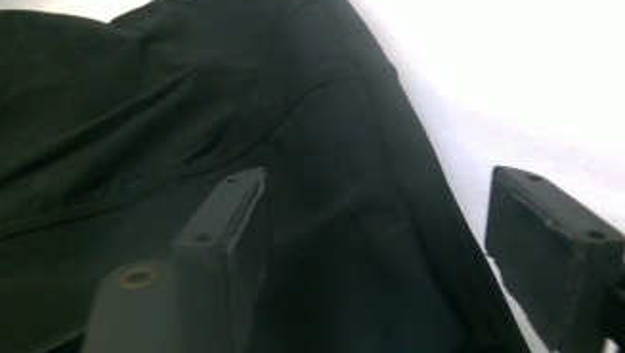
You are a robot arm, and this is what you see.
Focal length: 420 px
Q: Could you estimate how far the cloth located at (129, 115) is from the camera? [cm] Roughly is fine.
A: 19 cm.
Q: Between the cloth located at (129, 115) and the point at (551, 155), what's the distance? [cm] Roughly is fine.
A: 18 cm.
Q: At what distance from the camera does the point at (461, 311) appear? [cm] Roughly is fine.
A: 11 cm.
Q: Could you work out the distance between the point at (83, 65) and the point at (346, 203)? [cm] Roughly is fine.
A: 17 cm.
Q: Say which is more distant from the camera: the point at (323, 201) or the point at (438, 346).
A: The point at (323, 201).
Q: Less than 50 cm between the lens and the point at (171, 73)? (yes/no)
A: Yes.
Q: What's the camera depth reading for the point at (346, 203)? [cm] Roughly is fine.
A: 14 cm.
